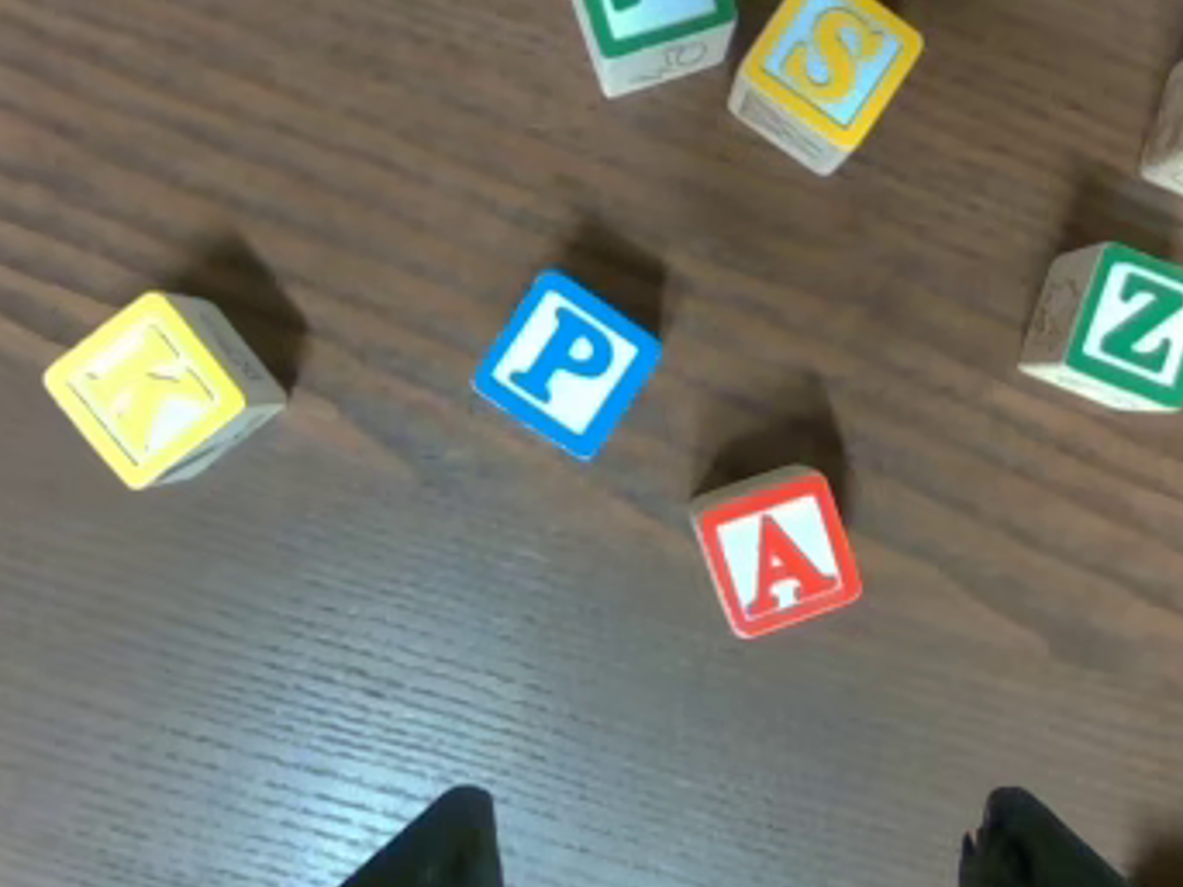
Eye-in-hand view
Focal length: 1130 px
| the yellow-topped block at (160, 384) range from camera | 22.8 centimeters |
| object width the yellow-topped block at (160, 384) | 3.6 centimeters |
